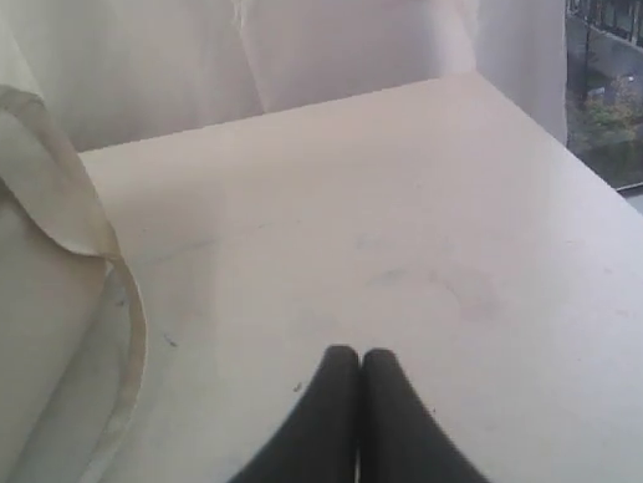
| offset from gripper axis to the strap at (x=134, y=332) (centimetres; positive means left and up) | (15.0, -14.0) |
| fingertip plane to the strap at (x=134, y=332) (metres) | 0.268 |
